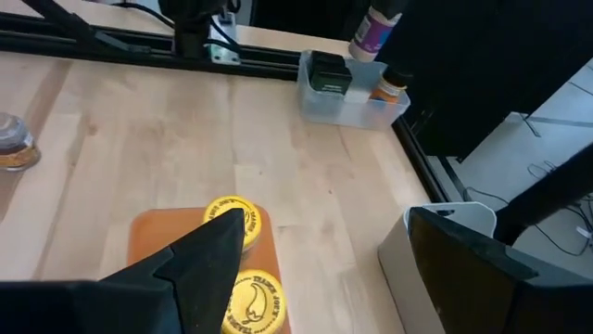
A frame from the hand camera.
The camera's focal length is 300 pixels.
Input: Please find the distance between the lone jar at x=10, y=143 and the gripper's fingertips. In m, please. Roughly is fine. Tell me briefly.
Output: Around 0.37 m to the lone jar at x=10, y=143.
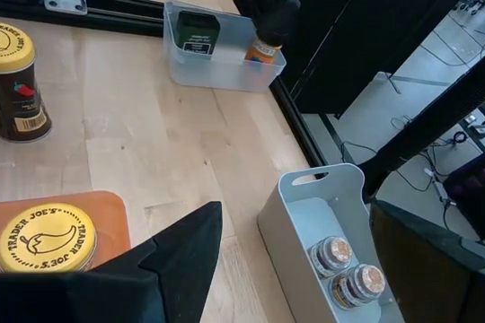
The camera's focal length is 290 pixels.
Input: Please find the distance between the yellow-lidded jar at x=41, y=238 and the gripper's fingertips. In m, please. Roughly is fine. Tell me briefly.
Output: Around 0.16 m to the yellow-lidded jar at x=41, y=238.
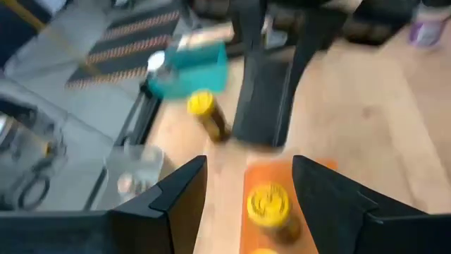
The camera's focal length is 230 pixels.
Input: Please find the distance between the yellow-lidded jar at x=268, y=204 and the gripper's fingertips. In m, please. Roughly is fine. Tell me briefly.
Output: Around 0.16 m to the yellow-lidded jar at x=268, y=204.
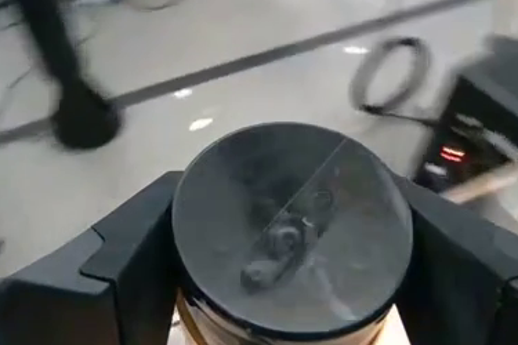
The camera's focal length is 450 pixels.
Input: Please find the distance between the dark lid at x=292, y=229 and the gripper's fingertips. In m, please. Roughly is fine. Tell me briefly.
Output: Around 0.03 m to the dark lid at x=292, y=229.
